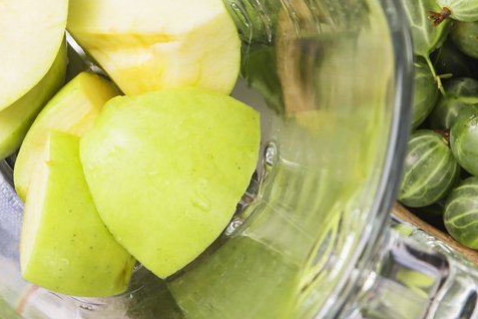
- From where this photo was taken, how far away is the green apple slice inside blender @ [169, 171]?
- The green apple slice inside blender @ [169, 171] sits about 40.6 cm away.
- From where this photo was taken, how far away is the glass blender pitcher?
- The glass blender pitcher sits about 42.6 cm away.
- Looking at the green apple slice inside blender @ [169, 171], how wide is it?
- I'd put it at 4.7 cm.
